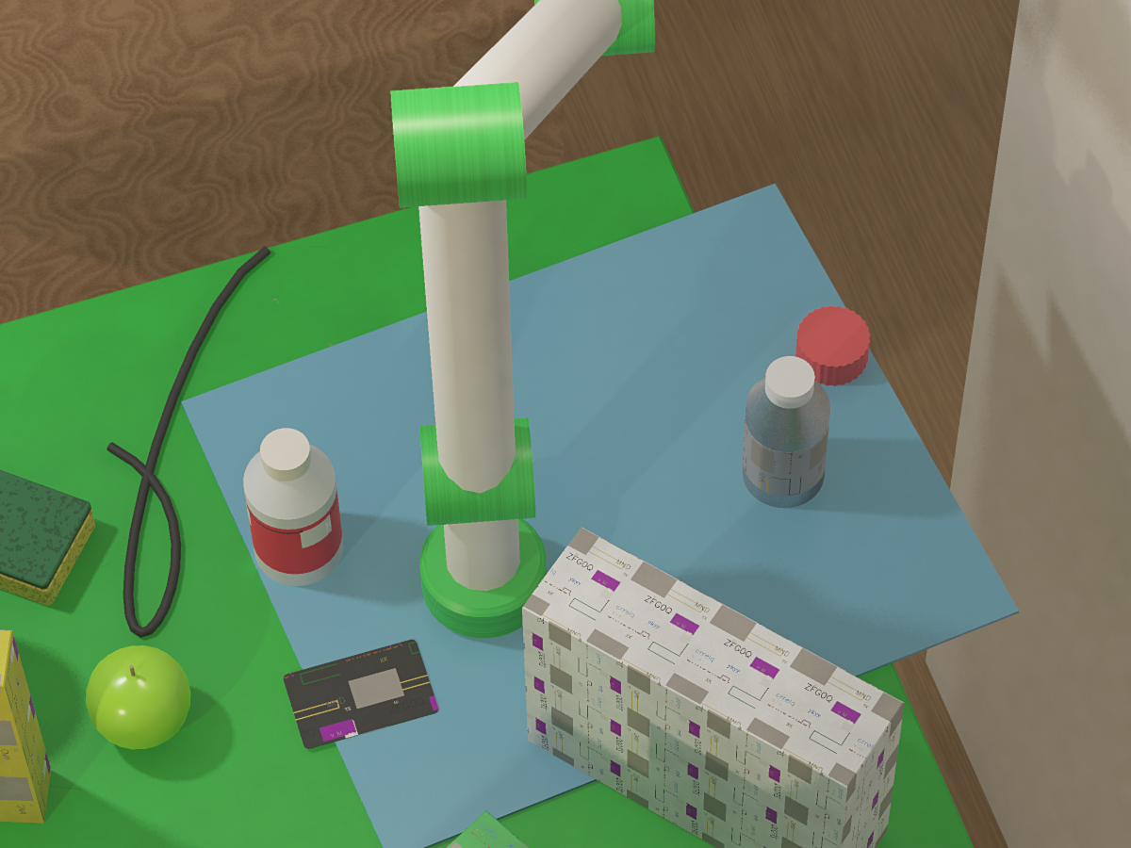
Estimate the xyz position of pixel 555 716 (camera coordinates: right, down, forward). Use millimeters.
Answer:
(-6, 175, 2306)

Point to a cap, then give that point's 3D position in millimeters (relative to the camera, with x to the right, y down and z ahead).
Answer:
[833,344], at (173, -51, 2480)

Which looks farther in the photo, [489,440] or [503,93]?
[489,440]

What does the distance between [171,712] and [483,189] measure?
52.2 centimetres

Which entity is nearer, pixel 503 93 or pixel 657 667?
pixel 503 93

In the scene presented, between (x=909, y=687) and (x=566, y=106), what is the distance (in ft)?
2.341

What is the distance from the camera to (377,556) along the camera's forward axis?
7.966 ft

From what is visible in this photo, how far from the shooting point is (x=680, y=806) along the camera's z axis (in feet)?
7.551

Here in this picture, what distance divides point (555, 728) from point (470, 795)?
6.9 centimetres

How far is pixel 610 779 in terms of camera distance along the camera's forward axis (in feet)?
7.647

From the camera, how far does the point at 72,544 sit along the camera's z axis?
2412 mm

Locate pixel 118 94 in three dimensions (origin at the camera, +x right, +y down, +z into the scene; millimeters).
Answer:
(-322, -238, 2775)

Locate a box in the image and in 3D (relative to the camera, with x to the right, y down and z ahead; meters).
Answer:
(702, 709), at (0.078, 0.161, 2.180)

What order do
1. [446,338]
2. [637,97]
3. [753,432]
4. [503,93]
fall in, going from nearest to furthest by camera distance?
[503,93] → [446,338] → [753,432] → [637,97]

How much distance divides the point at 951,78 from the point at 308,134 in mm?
1066

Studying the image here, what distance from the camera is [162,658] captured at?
7.666 ft

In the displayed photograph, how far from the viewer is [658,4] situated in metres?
3.835

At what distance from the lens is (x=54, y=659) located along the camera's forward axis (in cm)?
239.5

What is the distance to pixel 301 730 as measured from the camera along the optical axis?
2363mm
